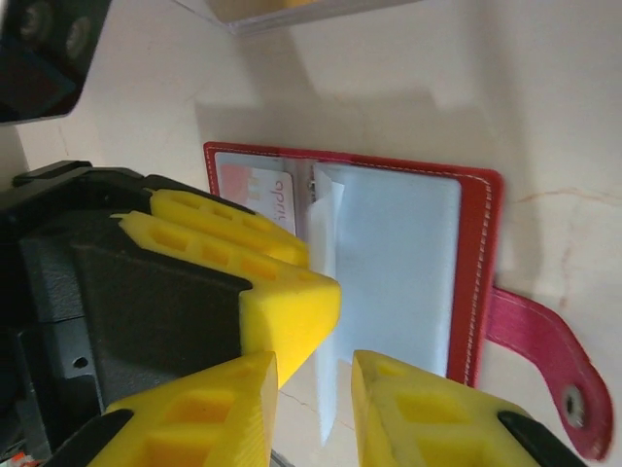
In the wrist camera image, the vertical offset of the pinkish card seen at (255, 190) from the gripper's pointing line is 0.6 centimetres up.
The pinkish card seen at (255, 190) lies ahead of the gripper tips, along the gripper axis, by 11.1 centimetres.
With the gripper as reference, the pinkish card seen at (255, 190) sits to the left.
